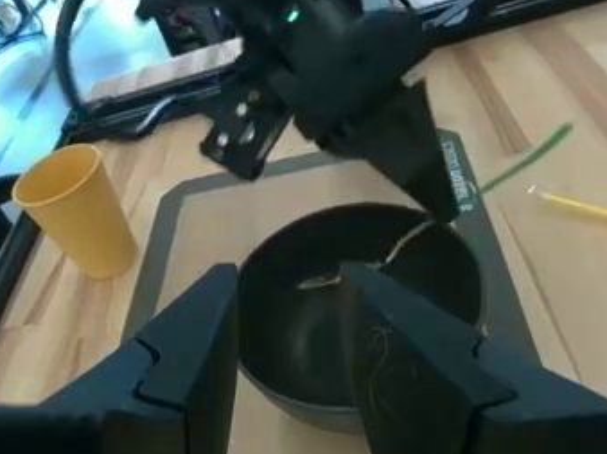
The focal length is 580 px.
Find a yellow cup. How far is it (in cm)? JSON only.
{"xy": [65, 194], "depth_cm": 47.4}
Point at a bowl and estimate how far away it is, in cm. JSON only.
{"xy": [293, 365], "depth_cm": 38.5}
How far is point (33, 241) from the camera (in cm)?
63.1
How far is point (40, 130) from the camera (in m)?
2.931
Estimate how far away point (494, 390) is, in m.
0.061
